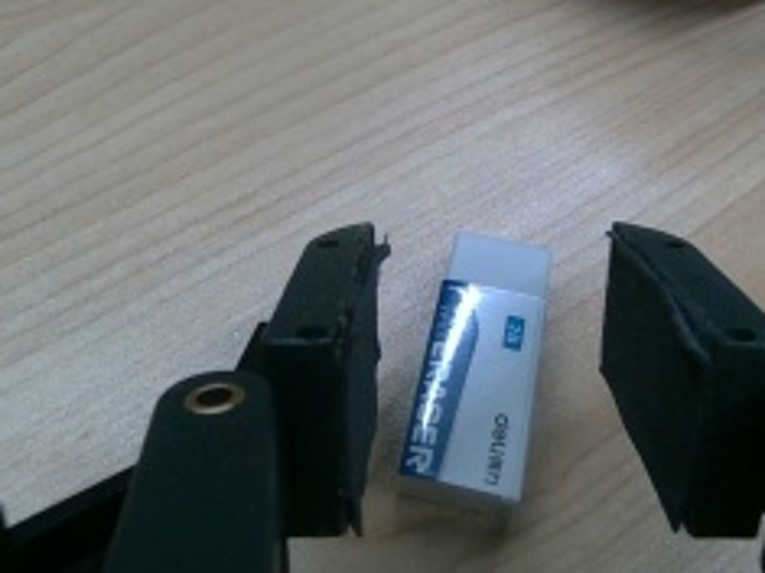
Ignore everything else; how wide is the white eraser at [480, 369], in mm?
I'd estimate 18mm.
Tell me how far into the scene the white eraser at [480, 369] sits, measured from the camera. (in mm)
Its depth is about 108mm.
